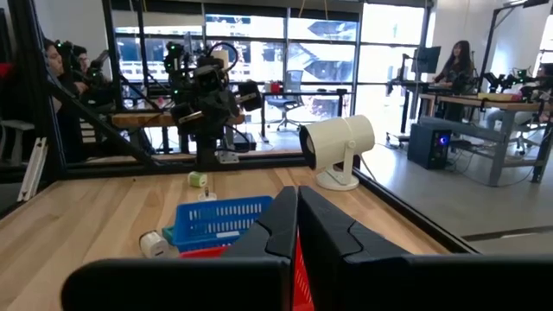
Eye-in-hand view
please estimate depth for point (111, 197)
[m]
0.59m, roughly.
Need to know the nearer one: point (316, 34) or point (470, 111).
Point (470, 111) is closer.
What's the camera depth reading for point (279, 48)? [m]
Roughly 4.07m from the viewpoint.
